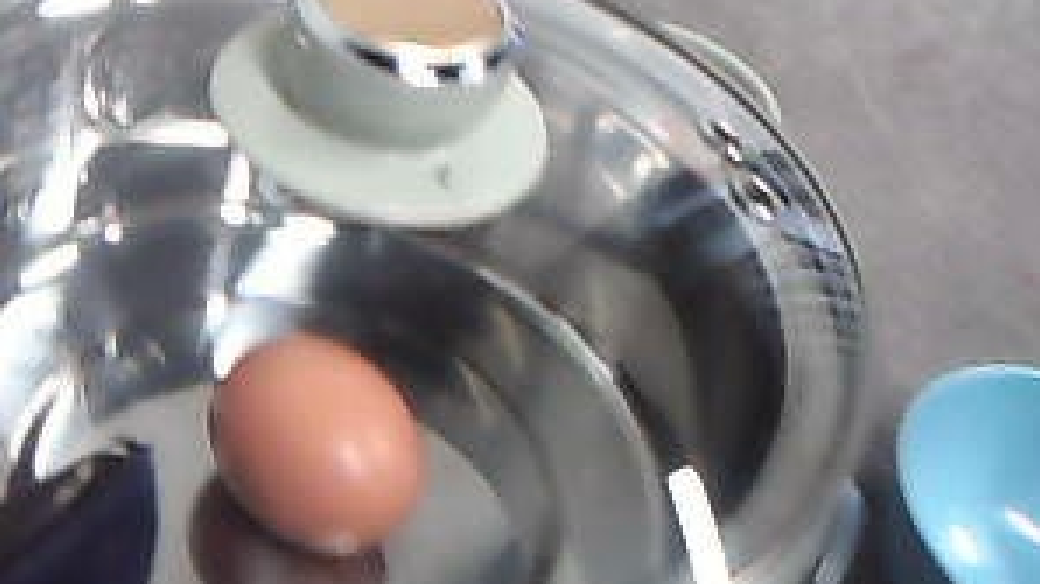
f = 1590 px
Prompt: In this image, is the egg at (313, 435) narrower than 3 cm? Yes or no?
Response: no

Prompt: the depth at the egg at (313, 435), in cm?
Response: 36.5 cm

